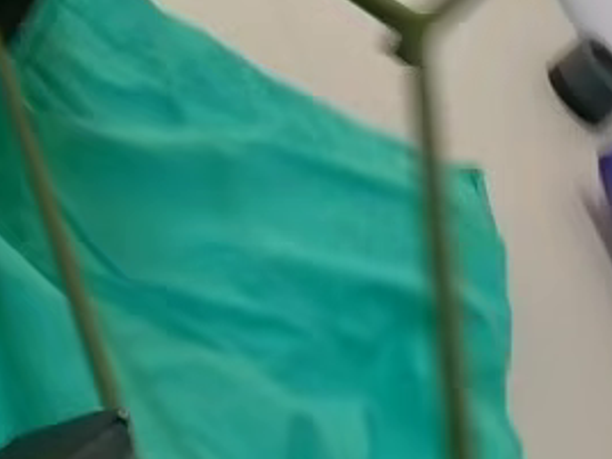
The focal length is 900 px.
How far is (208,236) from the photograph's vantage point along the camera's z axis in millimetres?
329

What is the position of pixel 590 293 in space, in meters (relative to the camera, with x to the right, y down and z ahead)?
(0.167, 0.038, 0.528)

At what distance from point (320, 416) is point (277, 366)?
33 millimetres

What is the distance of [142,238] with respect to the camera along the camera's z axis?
1.020 feet

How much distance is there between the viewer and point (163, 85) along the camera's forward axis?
37.2 centimetres

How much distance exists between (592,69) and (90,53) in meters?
0.417

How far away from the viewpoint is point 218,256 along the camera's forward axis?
1.071 feet

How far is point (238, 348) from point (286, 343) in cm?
2.3

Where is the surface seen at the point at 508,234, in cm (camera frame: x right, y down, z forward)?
(11.3, 0.3, 50.7)

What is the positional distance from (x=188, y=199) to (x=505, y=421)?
0.151 meters

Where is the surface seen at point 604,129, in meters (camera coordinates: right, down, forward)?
(0.222, -0.073, 0.684)

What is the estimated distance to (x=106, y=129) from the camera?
333 mm

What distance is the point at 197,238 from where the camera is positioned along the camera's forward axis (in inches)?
12.85

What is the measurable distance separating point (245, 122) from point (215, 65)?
33mm

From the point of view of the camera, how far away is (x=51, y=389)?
0.763 feet

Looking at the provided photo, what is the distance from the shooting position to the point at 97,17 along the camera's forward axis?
14.60 inches

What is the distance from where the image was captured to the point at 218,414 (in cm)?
25.9

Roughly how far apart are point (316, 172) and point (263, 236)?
5.4 centimetres
